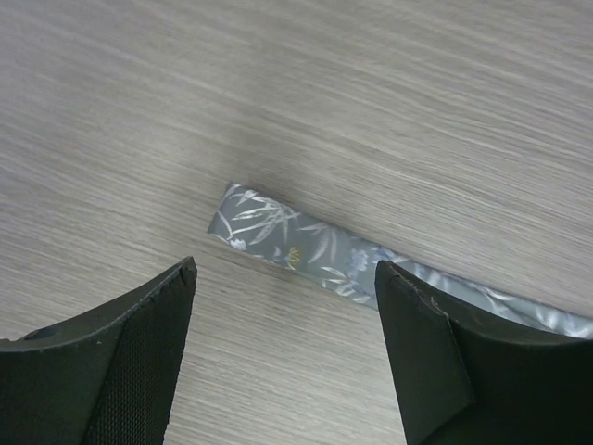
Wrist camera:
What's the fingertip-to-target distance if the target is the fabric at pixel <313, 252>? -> Roughly 6.7 cm
